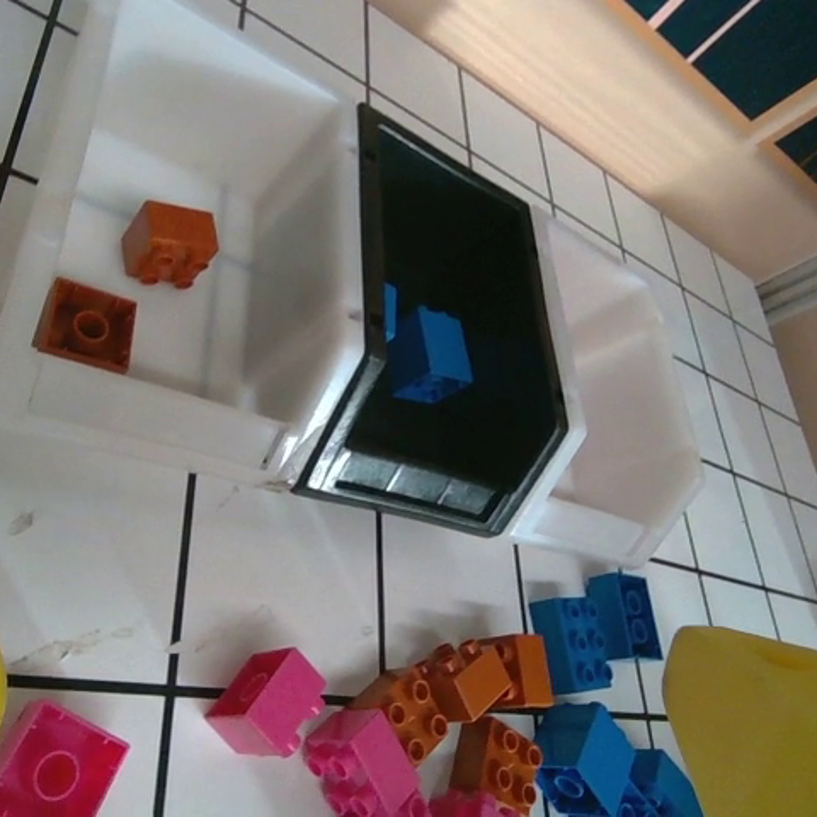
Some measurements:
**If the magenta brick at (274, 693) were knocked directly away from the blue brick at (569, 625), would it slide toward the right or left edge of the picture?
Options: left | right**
left

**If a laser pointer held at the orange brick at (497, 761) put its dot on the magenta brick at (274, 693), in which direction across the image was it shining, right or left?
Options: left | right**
left

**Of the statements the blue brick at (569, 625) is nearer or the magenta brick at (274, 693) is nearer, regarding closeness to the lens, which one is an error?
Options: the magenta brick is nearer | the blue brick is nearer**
the blue brick is nearer

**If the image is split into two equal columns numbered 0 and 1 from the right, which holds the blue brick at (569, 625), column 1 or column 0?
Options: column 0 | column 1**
column 0

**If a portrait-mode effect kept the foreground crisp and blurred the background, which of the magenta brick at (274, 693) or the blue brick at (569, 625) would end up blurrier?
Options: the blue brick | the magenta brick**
the blue brick

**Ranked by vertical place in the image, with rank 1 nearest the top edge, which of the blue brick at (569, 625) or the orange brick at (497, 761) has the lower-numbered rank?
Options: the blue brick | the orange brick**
the blue brick

